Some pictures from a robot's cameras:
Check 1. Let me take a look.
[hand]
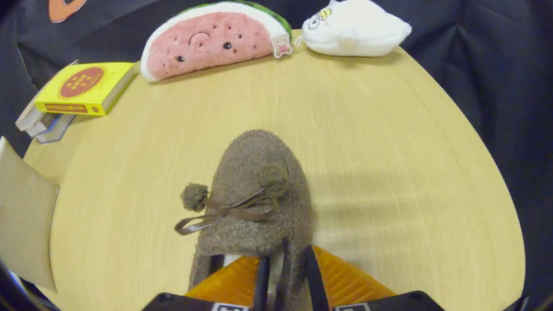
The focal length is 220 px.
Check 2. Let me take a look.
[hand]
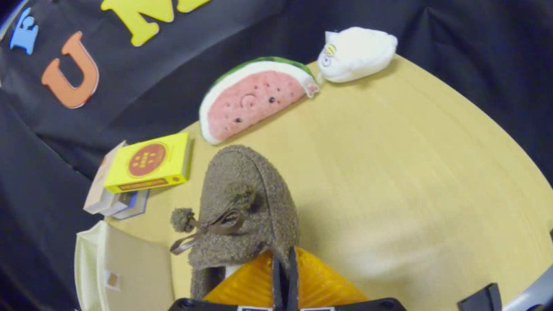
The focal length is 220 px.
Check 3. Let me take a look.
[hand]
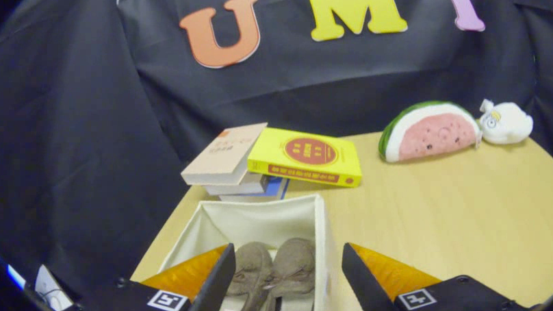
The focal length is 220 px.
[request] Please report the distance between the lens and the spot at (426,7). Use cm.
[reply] About 46cm
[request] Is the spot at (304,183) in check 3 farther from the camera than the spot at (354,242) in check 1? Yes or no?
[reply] Yes
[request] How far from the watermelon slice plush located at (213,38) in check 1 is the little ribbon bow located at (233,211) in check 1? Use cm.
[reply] About 34cm
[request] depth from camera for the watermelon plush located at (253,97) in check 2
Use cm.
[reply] About 47cm
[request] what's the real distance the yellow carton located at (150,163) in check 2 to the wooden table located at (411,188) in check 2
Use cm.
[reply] About 59cm
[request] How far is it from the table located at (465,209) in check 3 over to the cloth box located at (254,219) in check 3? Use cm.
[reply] About 40cm
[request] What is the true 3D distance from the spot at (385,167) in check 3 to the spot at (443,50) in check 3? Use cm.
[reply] About 59cm
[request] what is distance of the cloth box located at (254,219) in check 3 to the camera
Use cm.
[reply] About 30cm
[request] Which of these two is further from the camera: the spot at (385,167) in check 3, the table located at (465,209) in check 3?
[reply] The spot at (385,167) in check 3
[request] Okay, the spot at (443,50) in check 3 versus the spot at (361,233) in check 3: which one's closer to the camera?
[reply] The spot at (361,233) in check 3
